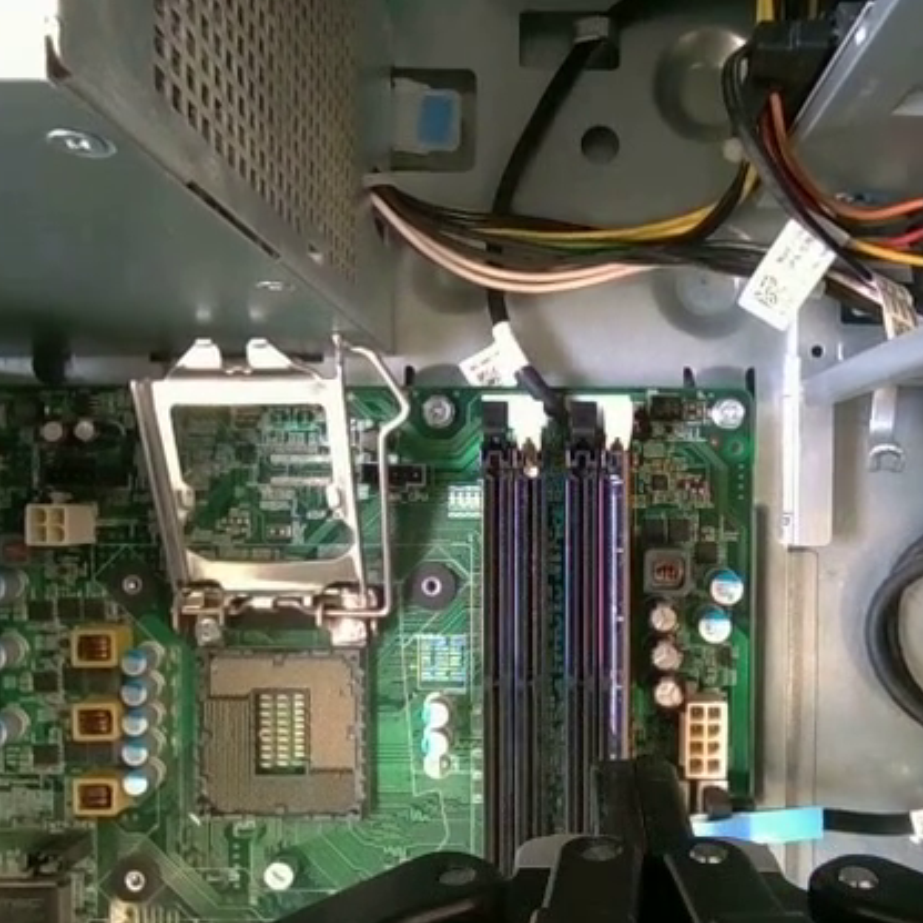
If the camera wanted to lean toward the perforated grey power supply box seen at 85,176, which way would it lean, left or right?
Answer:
left
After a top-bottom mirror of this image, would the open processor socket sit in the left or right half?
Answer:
left
